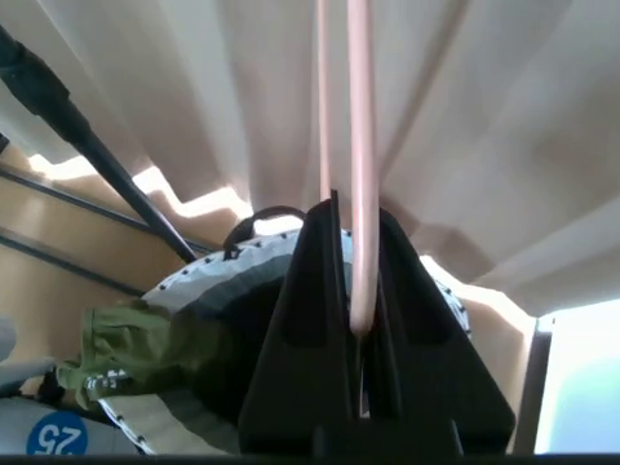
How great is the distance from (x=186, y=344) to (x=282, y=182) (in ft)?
1.209

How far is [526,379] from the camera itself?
3.316 feet

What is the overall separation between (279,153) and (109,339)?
0.400 m

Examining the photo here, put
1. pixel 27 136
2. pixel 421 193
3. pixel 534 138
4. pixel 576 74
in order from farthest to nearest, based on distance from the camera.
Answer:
pixel 27 136 → pixel 421 193 → pixel 534 138 → pixel 576 74

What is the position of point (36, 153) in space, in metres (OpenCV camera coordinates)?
(-0.695, -0.202, 1.077)

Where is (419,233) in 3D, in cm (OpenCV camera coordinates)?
(23.1, 0.2, 87.7)

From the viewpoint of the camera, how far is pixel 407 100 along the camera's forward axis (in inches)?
19.90

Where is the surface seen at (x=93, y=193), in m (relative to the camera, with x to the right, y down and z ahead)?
(-0.582, -0.106, 1.141)

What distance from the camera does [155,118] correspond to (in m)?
0.768

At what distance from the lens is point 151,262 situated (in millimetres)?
1089

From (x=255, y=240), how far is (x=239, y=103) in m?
0.207

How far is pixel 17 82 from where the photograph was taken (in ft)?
0.945

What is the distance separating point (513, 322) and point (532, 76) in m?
0.812

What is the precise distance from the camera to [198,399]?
2.519 ft

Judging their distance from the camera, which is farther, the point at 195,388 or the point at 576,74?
the point at 195,388

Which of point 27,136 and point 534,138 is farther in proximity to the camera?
point 27,136

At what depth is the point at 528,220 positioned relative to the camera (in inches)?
27.38

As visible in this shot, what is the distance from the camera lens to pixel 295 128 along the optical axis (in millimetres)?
654

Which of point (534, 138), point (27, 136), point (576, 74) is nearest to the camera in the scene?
point (576, 74)

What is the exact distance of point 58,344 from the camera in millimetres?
1031

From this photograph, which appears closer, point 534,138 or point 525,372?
point 534,138

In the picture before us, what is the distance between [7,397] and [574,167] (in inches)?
38.66

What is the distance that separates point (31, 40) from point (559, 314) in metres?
1.217
